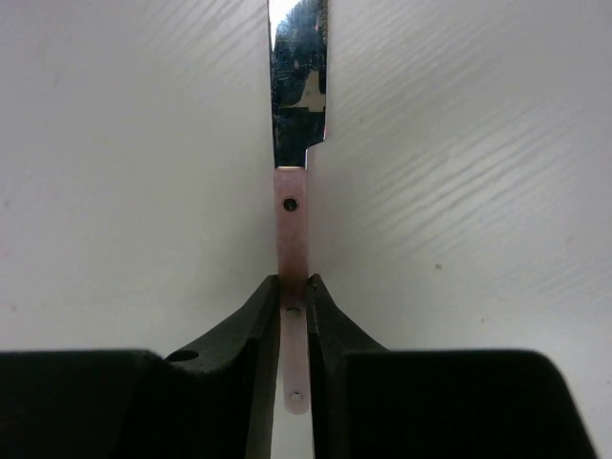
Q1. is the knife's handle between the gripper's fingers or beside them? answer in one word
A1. between

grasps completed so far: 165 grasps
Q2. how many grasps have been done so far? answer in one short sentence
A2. 165 grasps have been completed so far.

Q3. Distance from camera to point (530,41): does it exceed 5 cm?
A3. Yep

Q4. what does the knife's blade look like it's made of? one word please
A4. metal

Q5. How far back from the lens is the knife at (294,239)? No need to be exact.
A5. In camera coordinates, the knife at (294,239) has a depth of 14 cm.

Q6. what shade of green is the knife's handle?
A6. it's pink, not green

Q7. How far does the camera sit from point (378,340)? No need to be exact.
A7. From the viewpoint of this photo, point (378,340) is 18 cm away.

